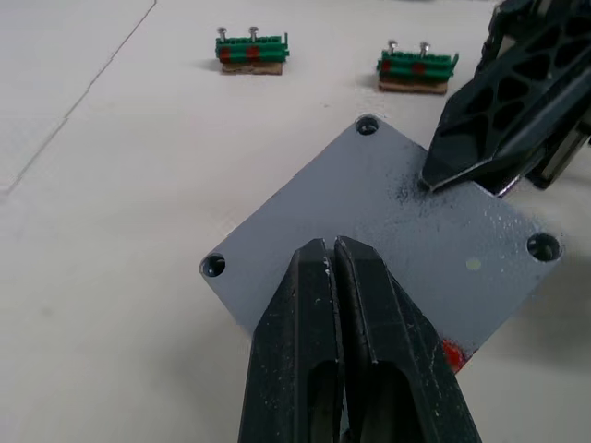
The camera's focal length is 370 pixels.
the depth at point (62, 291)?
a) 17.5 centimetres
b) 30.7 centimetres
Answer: a
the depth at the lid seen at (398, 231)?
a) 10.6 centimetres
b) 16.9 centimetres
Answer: a
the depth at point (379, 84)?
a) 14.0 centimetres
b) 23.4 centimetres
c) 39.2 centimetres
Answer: b
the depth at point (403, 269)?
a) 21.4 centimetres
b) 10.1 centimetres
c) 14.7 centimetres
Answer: b
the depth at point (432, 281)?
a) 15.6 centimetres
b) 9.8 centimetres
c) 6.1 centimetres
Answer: b
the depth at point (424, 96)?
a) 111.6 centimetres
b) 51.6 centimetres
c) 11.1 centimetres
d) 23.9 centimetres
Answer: d
